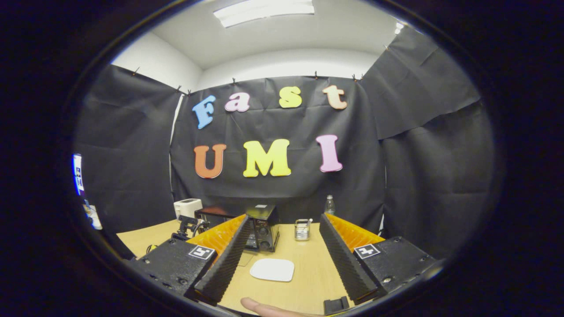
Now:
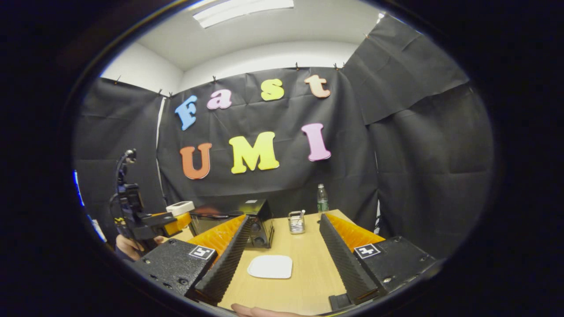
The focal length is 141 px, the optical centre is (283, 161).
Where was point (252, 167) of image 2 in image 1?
[264, 172]
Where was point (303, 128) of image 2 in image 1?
[317, 139]
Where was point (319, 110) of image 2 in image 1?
[335, 122]
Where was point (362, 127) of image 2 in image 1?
[375, 142]
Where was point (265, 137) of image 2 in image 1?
[280, 144]
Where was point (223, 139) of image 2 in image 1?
[238, 142]
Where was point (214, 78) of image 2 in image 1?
[233, 80]
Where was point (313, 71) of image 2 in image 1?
[332, 81]
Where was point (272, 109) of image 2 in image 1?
[289, 117]
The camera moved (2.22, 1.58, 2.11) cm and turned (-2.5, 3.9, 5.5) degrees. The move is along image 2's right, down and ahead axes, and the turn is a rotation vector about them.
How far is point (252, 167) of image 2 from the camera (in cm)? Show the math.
In image 1: (264, 172)
Lens distortion: small
Without the rotation = (264, 172) rotated by (2.5, -3.9, -5.5) degrees = (255, 168)
Parallax in x = 255 − 252 = 3 px, too small to triangulate
Depth ≈ 101.0 cm
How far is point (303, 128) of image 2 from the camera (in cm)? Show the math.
In image 1: (317, 139)
Lens distortion: small
Without the rotation = (317, 139) rotated by (2.5, -3.9, -5.5) degrees = (305, 130)
Parallax in x = 305 − 303 = 2 px, too small to triangulate
Depth ≈ 103.2 cm
